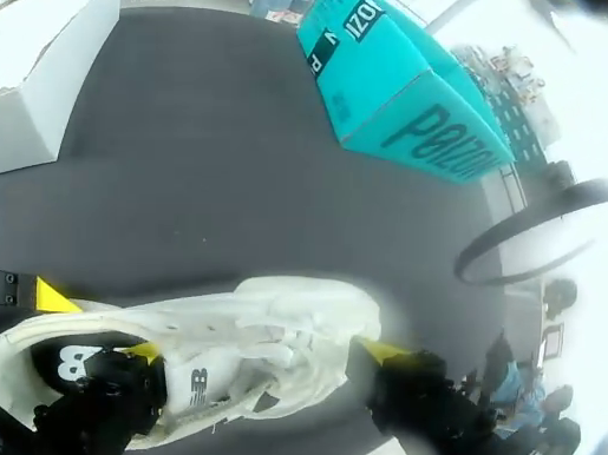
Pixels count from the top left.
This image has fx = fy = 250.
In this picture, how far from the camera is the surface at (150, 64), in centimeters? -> 21.1 cm, roughly.
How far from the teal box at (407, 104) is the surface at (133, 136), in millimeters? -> It's about 278 mm.
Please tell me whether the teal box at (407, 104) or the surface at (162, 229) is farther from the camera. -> The farther one is the teal box at (407, 104).
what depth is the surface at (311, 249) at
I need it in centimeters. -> Roughly 24.2 cm.
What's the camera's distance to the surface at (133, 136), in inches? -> That's 7.2 in.
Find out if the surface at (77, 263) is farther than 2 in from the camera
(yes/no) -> yes
